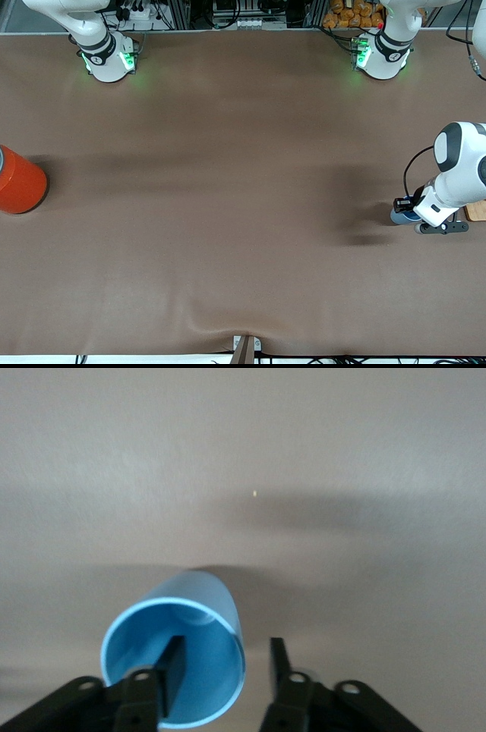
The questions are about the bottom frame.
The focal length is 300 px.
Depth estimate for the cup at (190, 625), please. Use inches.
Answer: Approx. 10.1 inches
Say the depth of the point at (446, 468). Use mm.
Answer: Approx. 244 millimetres
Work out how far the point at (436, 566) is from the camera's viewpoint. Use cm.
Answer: Approx. 26.1 centimetres
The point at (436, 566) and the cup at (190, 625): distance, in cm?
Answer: Approx. 22.5 centimetres
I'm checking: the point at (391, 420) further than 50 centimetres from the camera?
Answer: No
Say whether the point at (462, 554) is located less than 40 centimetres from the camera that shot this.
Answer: Yes
